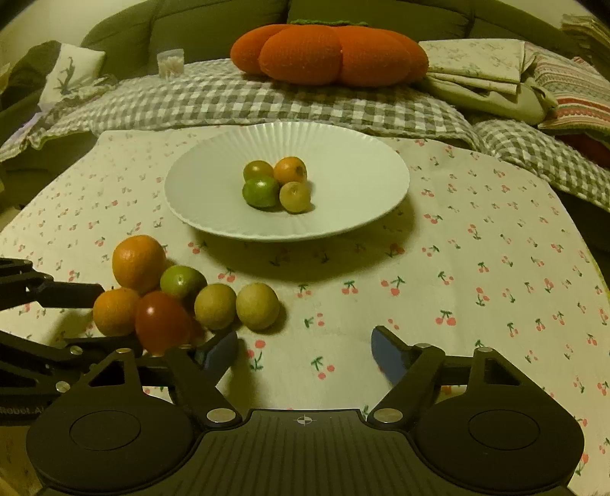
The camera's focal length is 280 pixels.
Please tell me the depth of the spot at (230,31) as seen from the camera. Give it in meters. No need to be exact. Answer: 0.70 m
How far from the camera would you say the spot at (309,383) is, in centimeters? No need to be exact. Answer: 14 cm
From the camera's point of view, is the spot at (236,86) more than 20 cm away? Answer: Yes
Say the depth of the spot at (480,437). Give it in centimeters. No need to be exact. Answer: 4 cm
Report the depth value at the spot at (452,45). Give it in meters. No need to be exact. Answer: 0.47 m
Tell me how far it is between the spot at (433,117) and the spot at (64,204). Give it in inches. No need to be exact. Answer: 21 in
